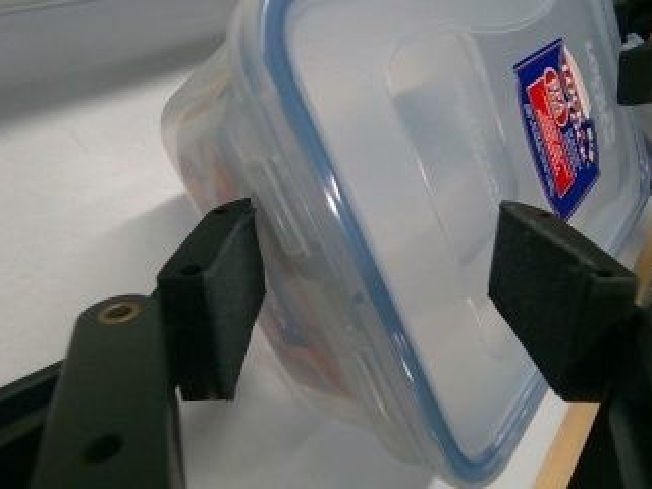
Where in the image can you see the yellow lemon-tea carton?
Not in the image.

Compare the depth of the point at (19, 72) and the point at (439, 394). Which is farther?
The point at (19, 72).

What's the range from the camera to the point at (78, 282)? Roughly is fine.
14 centimeters.

